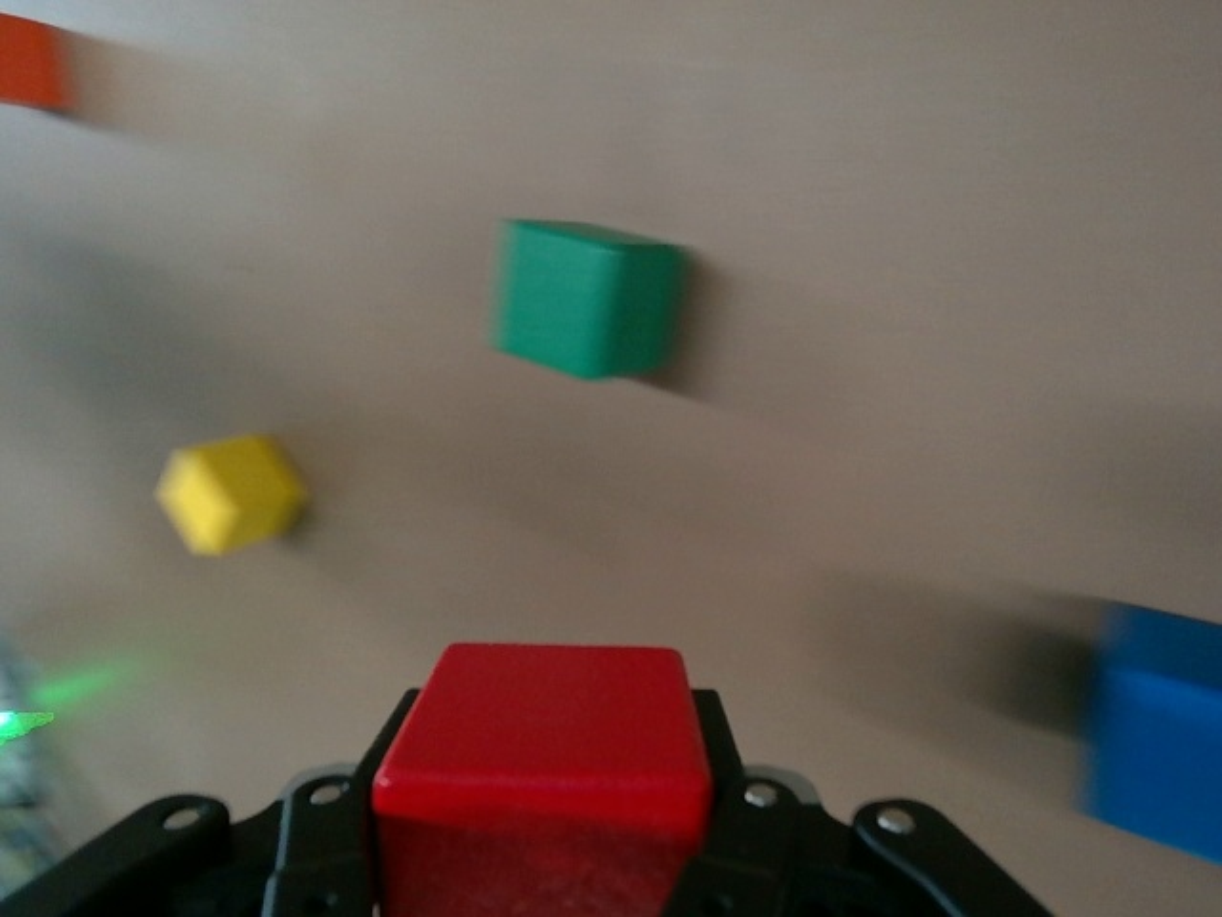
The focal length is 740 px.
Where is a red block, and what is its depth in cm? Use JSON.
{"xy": [545, 784], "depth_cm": 10.9}
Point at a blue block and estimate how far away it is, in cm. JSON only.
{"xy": [1156, 768], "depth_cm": 19.5}
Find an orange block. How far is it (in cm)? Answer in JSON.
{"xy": [31, 56], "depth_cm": 47.0}
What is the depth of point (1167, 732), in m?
0.192
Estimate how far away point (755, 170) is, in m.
0.261
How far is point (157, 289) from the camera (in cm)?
48.8
